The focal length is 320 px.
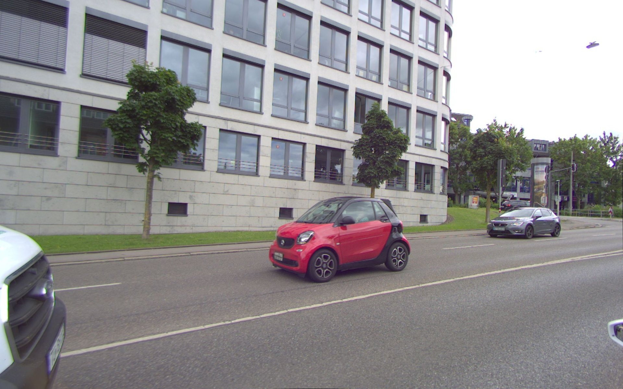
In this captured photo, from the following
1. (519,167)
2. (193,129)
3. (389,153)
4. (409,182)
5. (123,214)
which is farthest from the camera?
(519,167)

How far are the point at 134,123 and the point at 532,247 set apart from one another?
13.9m

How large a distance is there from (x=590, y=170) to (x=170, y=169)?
68658 millimetres

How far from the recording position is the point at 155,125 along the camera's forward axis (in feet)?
39.2

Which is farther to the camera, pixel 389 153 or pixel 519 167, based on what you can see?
pixel 519 167

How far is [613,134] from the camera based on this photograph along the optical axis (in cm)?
5562

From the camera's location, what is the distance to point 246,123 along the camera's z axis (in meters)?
16.0

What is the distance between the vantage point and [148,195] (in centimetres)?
1167

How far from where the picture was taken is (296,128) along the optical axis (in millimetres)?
17502

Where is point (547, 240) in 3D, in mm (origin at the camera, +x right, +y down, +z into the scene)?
(9171, 1629, 12553)

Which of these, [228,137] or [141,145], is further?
[228,137]

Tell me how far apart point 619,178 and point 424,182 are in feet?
169

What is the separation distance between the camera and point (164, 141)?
465 inches

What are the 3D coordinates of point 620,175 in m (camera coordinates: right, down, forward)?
(52.78, -3.46, 55.02)

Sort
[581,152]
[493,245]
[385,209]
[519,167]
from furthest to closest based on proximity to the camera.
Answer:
1. [581,152]
2. [519,167]
3. [493,245]
4. [385,209]

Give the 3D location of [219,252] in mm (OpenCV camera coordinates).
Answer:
(-2848, 1605, 9594)

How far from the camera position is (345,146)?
19.2 metres

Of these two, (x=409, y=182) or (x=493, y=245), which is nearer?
(x=493, y=245)

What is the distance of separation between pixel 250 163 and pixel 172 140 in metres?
4.62

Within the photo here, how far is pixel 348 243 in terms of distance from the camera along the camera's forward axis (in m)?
6.06

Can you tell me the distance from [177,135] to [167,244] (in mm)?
4077

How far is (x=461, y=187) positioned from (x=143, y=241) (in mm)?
48161

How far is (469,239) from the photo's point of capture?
12.9 meters
